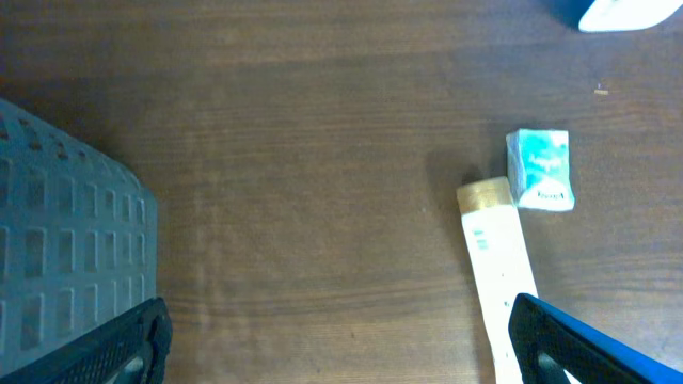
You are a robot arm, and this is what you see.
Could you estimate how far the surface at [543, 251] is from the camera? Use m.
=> 0.343
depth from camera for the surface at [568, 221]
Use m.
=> 0.346
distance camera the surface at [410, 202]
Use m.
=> 0.355
